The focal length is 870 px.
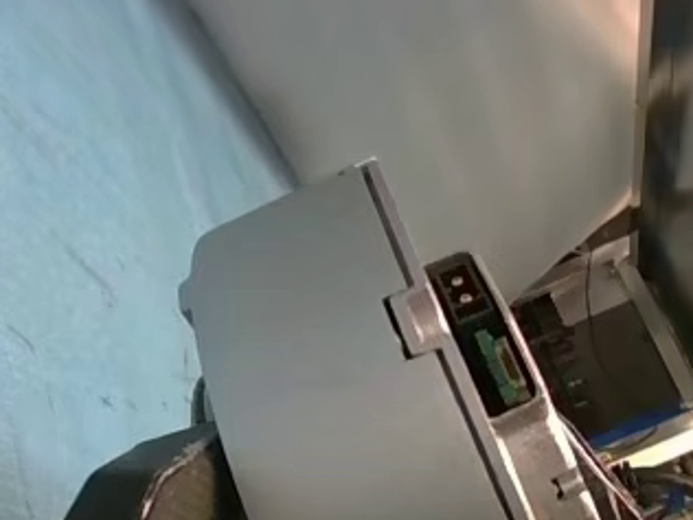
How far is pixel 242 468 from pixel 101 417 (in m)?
0.166

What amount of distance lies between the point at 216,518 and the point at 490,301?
5.1 centimetres

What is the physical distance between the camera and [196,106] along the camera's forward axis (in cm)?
55.2

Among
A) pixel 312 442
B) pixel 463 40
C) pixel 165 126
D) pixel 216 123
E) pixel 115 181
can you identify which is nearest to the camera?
pixel 312 442

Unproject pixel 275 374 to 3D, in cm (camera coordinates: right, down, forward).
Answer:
(-0.8, 1.3, 9.8)

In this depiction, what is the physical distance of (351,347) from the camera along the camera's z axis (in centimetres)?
9.8

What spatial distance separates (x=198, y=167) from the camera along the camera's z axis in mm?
489

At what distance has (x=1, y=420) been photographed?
0.657ft

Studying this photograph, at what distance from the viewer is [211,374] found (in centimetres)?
10.1

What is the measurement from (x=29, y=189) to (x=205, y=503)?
0.207 metres

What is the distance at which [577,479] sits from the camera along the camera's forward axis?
9.7 centimetres

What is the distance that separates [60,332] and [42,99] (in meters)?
0.104

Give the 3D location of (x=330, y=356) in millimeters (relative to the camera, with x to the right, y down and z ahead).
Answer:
(-2, 11, 98)

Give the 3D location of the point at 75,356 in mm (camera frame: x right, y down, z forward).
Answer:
(-76, 28, 250)

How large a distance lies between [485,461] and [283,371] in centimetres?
2.5

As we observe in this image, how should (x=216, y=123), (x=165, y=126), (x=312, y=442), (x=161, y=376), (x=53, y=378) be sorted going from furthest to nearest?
(x=216, y=123) → (x=165, y=126) → (x=161, y=376) → (x=53, y=378) → (x=312, y=442)

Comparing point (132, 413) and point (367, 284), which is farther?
point (132, 413)

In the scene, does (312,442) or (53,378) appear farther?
(53,378)

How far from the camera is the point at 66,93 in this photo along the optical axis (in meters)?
0.344

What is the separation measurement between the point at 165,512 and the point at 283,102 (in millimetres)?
802

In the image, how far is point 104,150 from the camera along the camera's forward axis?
35.3 centimetres

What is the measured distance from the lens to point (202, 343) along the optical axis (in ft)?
0.341
